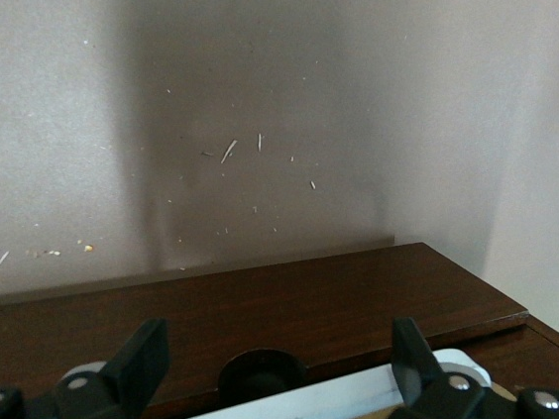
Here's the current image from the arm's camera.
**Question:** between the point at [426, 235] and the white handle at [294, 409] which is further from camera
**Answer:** The farther one is the point at [426, 235].

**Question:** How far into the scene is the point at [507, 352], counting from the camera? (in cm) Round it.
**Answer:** Estimated at 20 cm.

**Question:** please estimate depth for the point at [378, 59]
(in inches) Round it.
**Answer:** Around 10 in.

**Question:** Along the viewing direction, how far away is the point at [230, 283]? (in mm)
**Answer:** It's about 250 mm away.

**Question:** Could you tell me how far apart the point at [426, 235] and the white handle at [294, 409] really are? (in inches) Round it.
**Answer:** They're about 9 in apart.

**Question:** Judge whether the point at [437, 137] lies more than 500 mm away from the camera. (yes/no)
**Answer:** no

